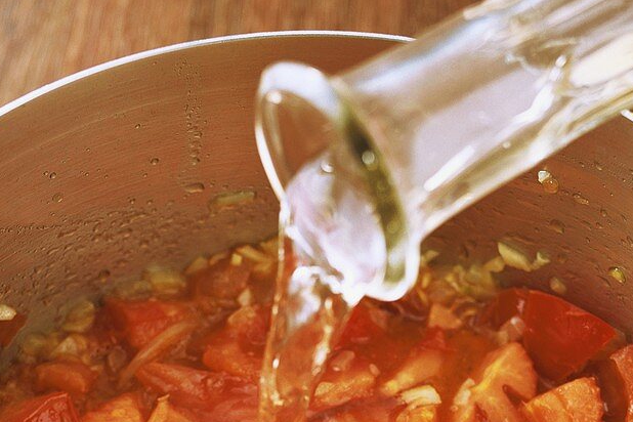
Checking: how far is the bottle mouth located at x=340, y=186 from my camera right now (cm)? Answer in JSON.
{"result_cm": 34.2}
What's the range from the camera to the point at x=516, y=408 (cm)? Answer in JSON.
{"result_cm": 42.3}
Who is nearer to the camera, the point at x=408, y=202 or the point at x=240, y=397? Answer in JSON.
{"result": "point at x=408, y=202"}
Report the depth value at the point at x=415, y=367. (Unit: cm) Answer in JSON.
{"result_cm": 42.9}
